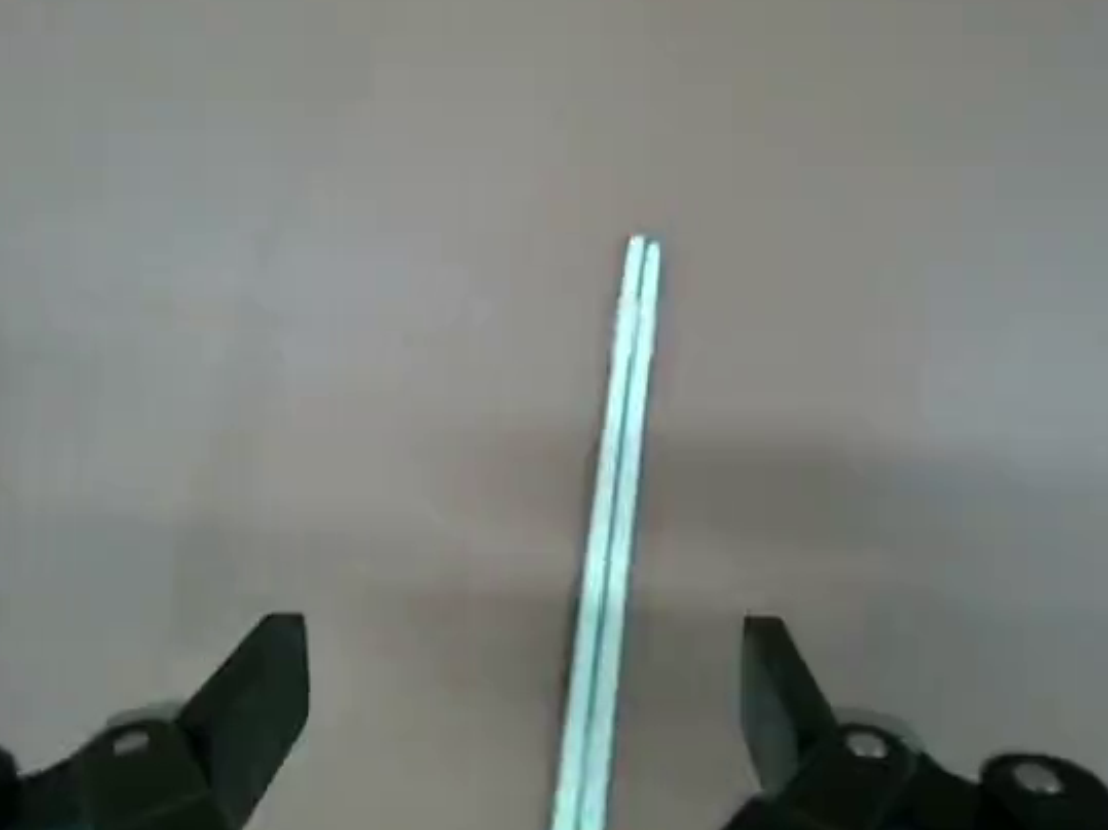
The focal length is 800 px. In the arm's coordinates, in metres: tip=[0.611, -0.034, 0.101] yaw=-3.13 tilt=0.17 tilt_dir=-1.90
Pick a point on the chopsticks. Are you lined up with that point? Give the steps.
Chopsticks: at (609, 531)
Spot straight below the gripper: (532, 542)
Error right in the image ≈ 0.025 m
Error up in the image ≈ 0.005 m
Image right, in the arm's axes = (cos(yaw), sin(yaw)) = (cos(-3.13), sin(-3.13)) = (-1.000, -0.012)
Image up, in the arm's axes = (-sin(yaw), cos(yaw)) = (0.012, -1.000)
Move = error right × image right + error up × image up = 0.025 × (-1.000, -0.012) + 0.005 × (0.012, -1.000) = (-0.025, -0.005) m
New position = tip + move = (0.611, -0.034) + (-0.025, -0.005) = (0.586, -0.039) m
Length of the move = √((-0.025)² + (-0.005)²) = 0.025 m
Lined up (within 0.02 m)? 0.025 ≥ 0.02, so no
